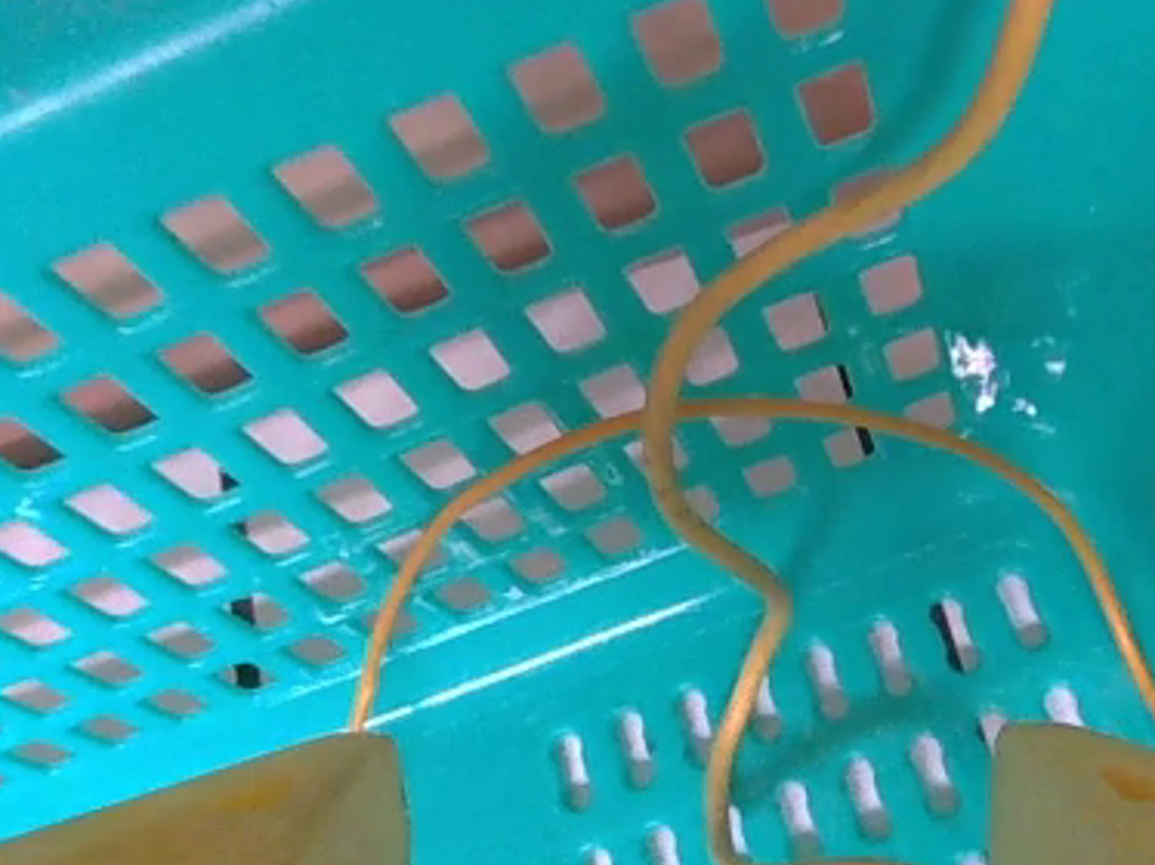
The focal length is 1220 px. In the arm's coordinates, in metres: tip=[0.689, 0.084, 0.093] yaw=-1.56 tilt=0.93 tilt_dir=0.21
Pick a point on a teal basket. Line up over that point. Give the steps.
Teal basket: pixel (146, 208)
Spot straight below the gripper: (831, 841)
Offset right in the picture ~ -0.038 m
Offset up in the picture ~ 0.043 m
Picture right, in the arm's axes = (cos(yaw), sin(yaw)) = (cos(-1.56), sin(-1.56)) = (0.011, -1.000)
Picture up, in the arm's axes = (-sin(yaw), cos(yaw)) = (1.000, 0.011)
Move = offset right * picture right + offset up * picture up = -0.038 * (0.011, -1.000) + 0.043 * (1.000, 0.011) = (0.043, 0.038) m
Goal = tip + move = (0.689, 0.084) + (0.043, 0.038) = (0.732, 0.122) m
Distance to move = sqrt(0.043**2 + 0.038**2) = 0.057 m
Lined up to begin with (within 0.02 m)? 0.057 >= 0.02, so no
